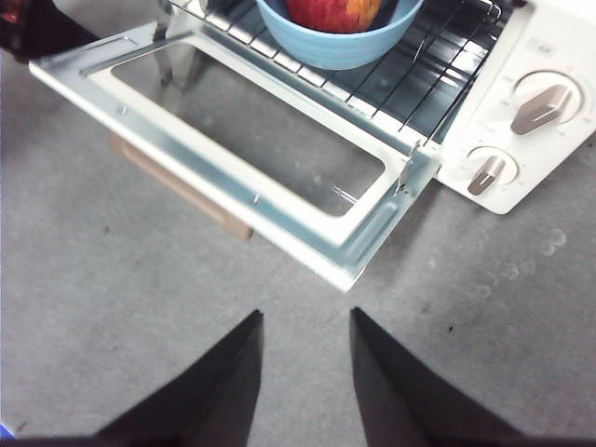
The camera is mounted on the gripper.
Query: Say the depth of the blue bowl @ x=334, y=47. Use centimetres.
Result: 26.5 cm.
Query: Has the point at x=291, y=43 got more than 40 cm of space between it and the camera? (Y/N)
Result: N.
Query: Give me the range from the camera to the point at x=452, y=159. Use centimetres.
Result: 33.0 cm.
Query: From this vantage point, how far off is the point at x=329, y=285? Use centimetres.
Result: 35.2 cm.
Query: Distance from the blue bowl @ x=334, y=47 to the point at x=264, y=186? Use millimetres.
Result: 100 mm.
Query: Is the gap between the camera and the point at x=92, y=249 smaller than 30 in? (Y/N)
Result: Y.
